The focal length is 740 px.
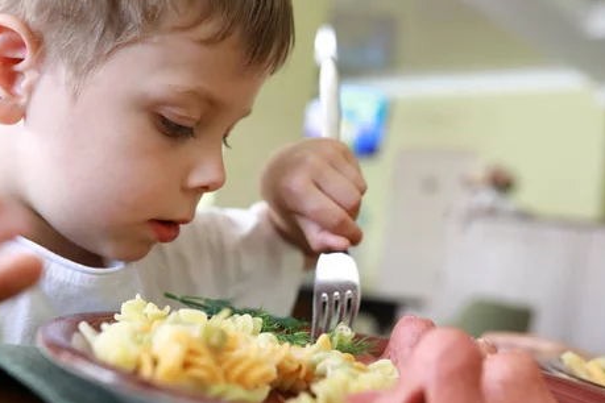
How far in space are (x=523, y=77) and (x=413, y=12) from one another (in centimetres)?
191

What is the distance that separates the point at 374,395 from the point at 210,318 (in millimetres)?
175

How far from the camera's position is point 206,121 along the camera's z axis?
22.7 inches

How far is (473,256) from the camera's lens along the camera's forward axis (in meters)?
5.17

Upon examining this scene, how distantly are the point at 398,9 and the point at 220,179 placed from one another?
4.76m

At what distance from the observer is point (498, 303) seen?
8.57 ft

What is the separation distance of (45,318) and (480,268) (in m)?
4.82

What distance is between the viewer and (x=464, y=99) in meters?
7.02

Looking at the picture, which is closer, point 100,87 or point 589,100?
point 100,87

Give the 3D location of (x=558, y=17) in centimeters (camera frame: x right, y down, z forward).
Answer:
(162, -116, 465)

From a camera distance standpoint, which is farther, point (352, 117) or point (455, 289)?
point (352, 117)

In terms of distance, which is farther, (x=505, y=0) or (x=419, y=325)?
(x=505, y=0)

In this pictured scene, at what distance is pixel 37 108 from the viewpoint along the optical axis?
22.2 inches

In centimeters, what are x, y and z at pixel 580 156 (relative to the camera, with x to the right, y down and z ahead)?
(240, -39, 635)

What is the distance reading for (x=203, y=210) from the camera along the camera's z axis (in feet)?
2.92

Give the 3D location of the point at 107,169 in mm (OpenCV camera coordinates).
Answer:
(-146, -24, 550)

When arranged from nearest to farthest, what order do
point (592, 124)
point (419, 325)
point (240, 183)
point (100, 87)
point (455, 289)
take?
point (419, 325) < point (100, 87) < point (240, 183) < point (455, 289) < point (592, 124)

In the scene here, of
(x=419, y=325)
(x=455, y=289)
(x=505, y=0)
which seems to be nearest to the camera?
(x=419, y=325)

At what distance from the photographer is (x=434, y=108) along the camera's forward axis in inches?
286

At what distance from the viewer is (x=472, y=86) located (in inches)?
271

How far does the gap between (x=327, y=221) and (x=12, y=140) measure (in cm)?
29

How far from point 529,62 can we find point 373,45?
4.50ft

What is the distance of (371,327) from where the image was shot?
203 inches
